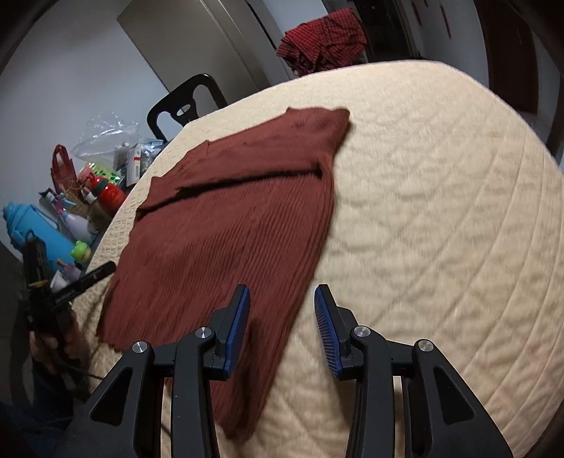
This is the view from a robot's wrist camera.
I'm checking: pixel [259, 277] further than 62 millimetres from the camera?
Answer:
Yes.
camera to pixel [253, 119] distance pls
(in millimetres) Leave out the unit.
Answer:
398
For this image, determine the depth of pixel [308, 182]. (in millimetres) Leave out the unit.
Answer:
188
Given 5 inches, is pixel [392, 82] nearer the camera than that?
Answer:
No.
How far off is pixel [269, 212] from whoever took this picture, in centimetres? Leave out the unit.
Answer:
18.2
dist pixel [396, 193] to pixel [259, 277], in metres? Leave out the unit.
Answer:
0.122
